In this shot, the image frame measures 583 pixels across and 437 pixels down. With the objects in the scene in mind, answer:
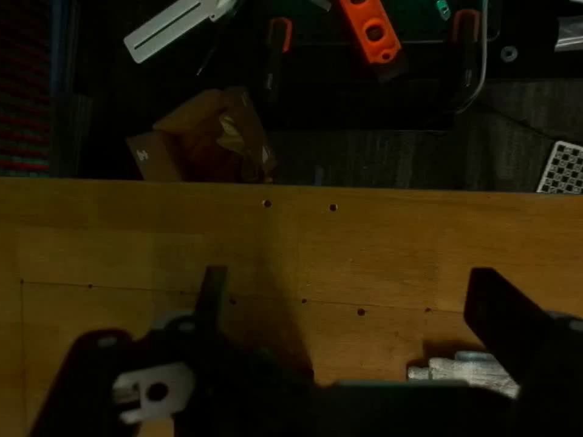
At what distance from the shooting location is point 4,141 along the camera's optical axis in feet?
3.617

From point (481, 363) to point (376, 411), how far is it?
1.633 ft

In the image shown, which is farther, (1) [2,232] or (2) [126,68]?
(2) [126,68]

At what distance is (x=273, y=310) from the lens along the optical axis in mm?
563

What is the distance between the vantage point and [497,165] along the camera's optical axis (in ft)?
4.261

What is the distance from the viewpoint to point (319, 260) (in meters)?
0.553

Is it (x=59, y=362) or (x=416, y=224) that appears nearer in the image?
(x=416, y=224)

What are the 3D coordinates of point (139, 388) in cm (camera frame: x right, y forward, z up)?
(-3.8, 10.8, -4.2)

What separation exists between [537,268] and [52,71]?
1.319m

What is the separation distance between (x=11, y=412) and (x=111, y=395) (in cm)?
68.6

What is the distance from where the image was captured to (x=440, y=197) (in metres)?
0.530

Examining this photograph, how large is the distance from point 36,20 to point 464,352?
4.316 ft

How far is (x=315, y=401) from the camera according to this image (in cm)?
8.3

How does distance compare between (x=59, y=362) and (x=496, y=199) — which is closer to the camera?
(x=496, y=199)

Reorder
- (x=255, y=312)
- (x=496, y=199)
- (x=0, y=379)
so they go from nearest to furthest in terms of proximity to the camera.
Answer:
(x=496, y=199) → (x=255, y=312) → (x=0, y=379)

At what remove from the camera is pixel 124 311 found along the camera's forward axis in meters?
0.586

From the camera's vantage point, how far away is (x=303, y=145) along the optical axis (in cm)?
134.8

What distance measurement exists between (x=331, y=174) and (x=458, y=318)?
85.4 centimetres

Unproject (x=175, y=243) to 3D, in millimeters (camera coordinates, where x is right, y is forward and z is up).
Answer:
(-151, 572, -33)

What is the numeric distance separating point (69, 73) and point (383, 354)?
3.927 feet

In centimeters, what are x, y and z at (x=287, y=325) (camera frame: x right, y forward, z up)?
(-0.5, 56.3, -13.6)

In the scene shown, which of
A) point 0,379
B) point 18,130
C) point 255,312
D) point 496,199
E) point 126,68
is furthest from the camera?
point 126,68

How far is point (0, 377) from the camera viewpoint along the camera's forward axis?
2.017 feet
